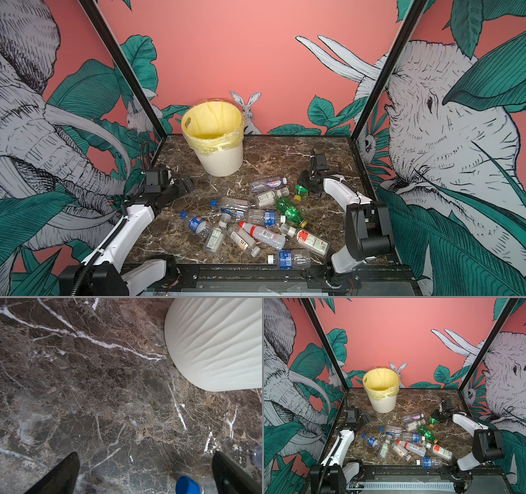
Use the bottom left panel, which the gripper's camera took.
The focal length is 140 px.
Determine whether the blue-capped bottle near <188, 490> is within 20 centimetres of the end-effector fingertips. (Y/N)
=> Y
